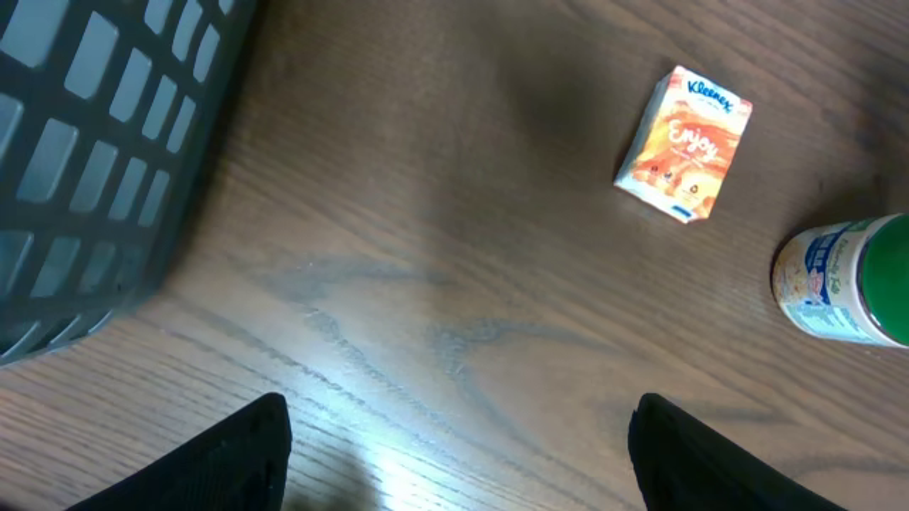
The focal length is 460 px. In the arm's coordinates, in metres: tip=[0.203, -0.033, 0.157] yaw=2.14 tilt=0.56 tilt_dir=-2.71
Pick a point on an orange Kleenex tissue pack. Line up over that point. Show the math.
Orange Kleenex tissue pack: pixel (676, 163)
Where the gripper would land: (429, 344)
Gap right in the image ≈ 0.130 m
Gap up in the image ≈ 0.100 m
Image right, in the arm's axes = (cos(yaw), sin(yaw)) = (cos(2.14), sin(2.14)) = (-0.539, 0.842)
Image up, in the arm's axes = (-sin(yaw), cos(yaw)) = (-0.842, -0.539)
Move = gap right × image right + gap up × image up = 0.130 × (-0.539, 0.842) + 0.100 × (-0.842, -0.539) = (-0.154, 0.056) m
Goal = tip + move = (0.203, -0.033) + (-0.154, 0.056) = (0.049, 0.023) m
Length of the move = √((-0.154)² + 0.056²) = 0.164 m
Lined up to begin with (within 0.02 m)? 0.164 ≥ 0.02, so no
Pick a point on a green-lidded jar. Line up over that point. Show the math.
Green-lidded jar: pixel (841, 267)
Where the gripper would land: (429, 344)
Gap right in the image ≈ 0.203 m
Gap up in the image ≈ 0.043 m
Image right, in the arm's axes = (cos(yaw), sin(yaw)) = (cos(2.14), sin(2.14)) = (-0.539, 0.842)
Image up, in the arm's axes = (-sin(yaw), cos(yaw)) = (-0.842, -0.539)
Move = gap right × image right + gap up × image up = 0.203 × (-0.539, 0.842) + 0.043 × (-0.842, -0.539) = (-0.146, 0.148) m
Goal = tip + move = (0.203, -0.033) + (-0.146, 0.148) = (0.057, 0.115) m
Length of the move = √((-0.146)² + 0.148²) = 0.208 m
Lined up to begin with (within 0.02 m)? 0.208 ≥ 0.02, so no
